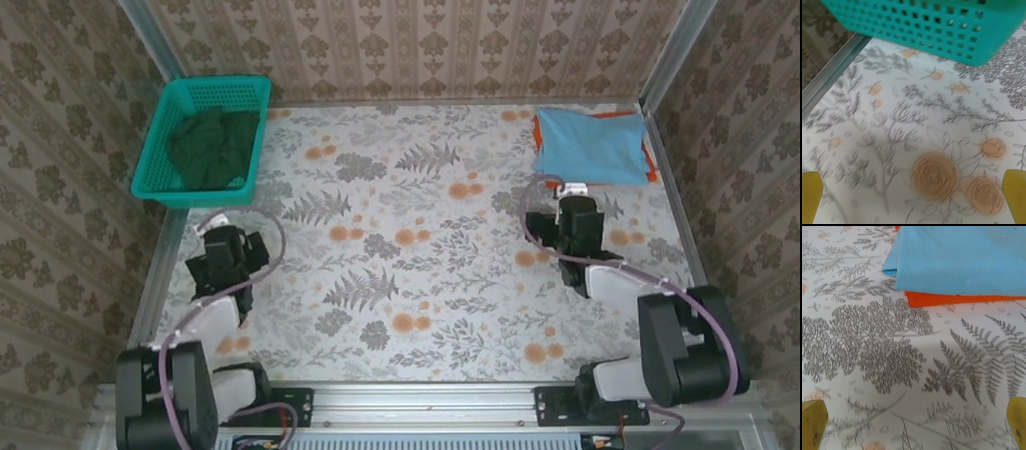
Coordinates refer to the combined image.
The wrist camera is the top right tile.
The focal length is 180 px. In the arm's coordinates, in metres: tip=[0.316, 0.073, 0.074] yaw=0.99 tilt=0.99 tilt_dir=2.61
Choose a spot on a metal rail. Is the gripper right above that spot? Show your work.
Metal rail: at (809, 100)
Going straight down, the gripper lands at: (917, 193)
Offset right in the picture ≈ -0.121 m
Offset up in the picture ≈ 0.100 m
Picture right, in the arm's axes = (cos(yaw), sin(yaw)) = (cos(0.99), sin(0.99)) = (0.549, 0.836)
Picture up, in the arm's axes = (-sin(yaw), cos(yaw)) = (-0.836, 0.549)
Move = offset right × picture right + offset up × picture up = -0.121 × (0.549, 0.836) + 0.100 × (-0.836, 0.549) = (-0.150, -0.046) m
Target = tip + move = (0.316, 0.073) + (-0.150, -0.046) = (0.166, 0.027) m
Distance to move = √((-0.150)² + (-0.046)²) = 0.157 m
Lined up (within 0.02 m)? 0.157 ≥ 0.02, so no
